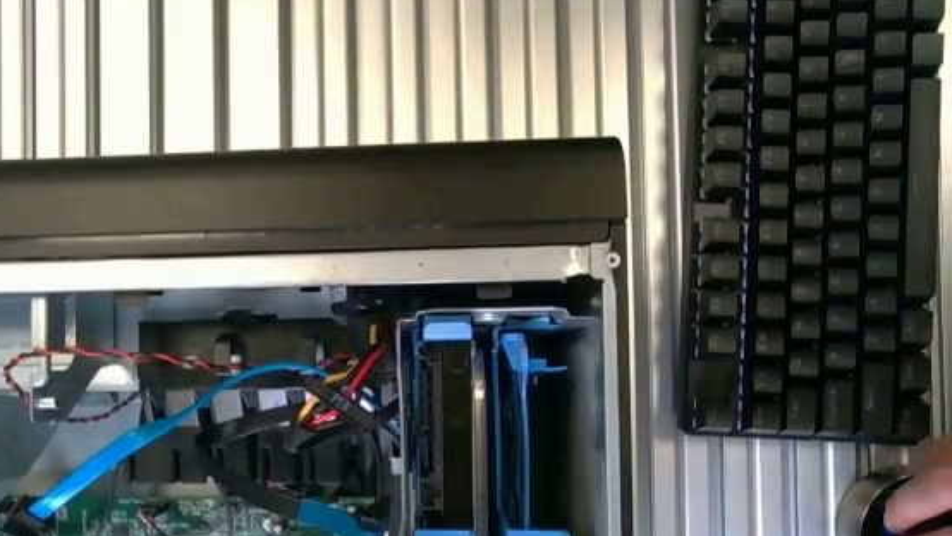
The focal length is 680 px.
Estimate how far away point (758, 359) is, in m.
0.352
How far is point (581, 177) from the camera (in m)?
0.218
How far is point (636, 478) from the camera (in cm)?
38.5
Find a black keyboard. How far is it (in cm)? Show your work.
Location: (811, 270)
Endpoints: (698, 183), (936, 192)
Size in pixels = sqrt((936 - 698)^2 + (192 - 183)^2) = 238 px
Physical size: about 12.0 cm
Distance from the camera = focal length * physical size / size in pixels = 680 * 12.0 / 238 = 34.3 cm
